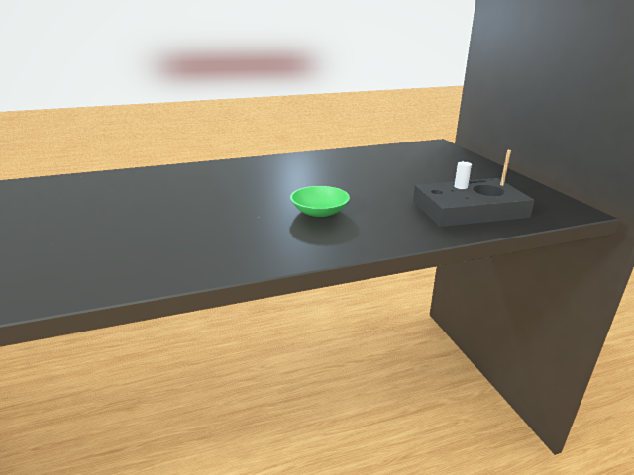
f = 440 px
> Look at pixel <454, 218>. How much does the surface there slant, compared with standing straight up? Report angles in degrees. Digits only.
0
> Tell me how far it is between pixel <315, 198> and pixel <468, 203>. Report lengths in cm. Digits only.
25.8
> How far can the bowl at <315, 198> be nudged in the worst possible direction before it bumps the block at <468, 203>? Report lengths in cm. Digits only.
12.5
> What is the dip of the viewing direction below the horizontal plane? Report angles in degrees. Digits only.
28
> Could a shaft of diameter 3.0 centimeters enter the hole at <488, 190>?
yes
